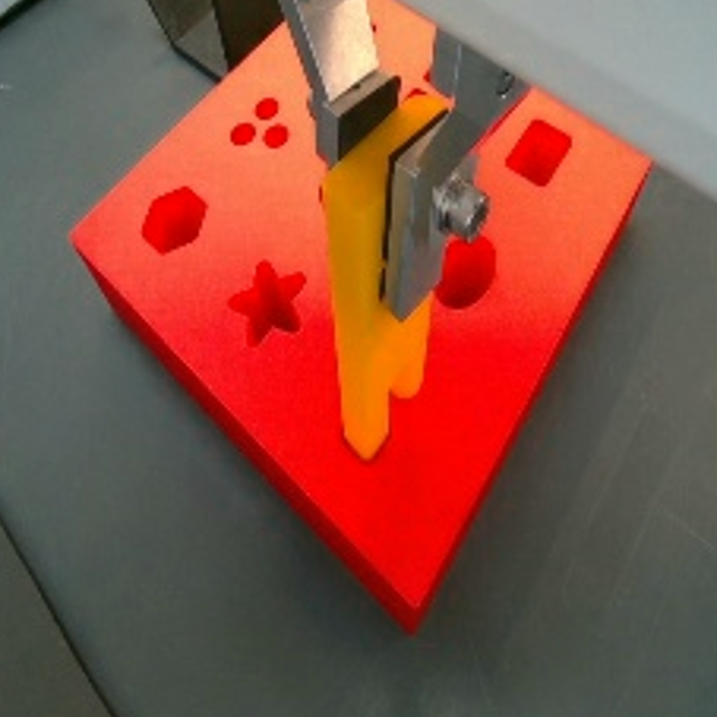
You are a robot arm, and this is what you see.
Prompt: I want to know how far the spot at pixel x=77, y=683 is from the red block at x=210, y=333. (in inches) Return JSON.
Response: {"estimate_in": 5.1}

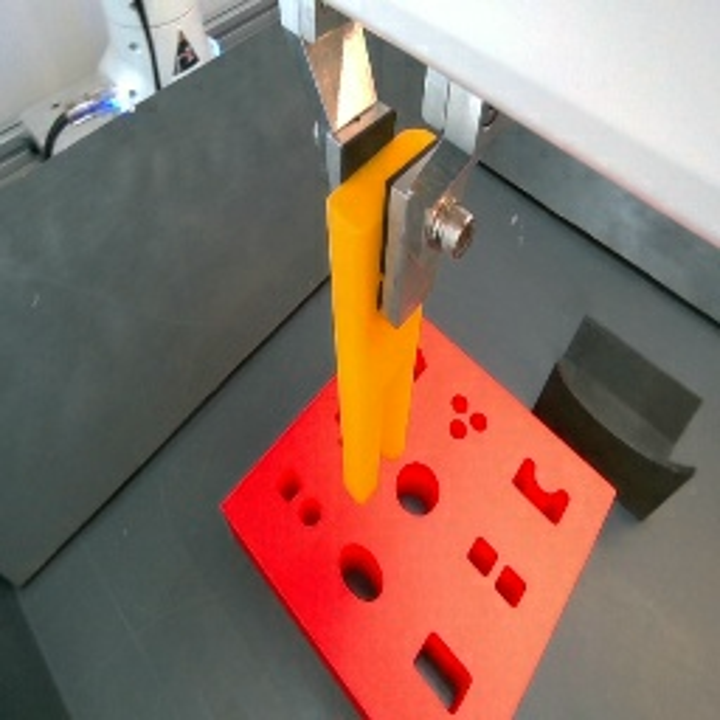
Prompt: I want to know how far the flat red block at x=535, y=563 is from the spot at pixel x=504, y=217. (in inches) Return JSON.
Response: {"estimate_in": 14.3}

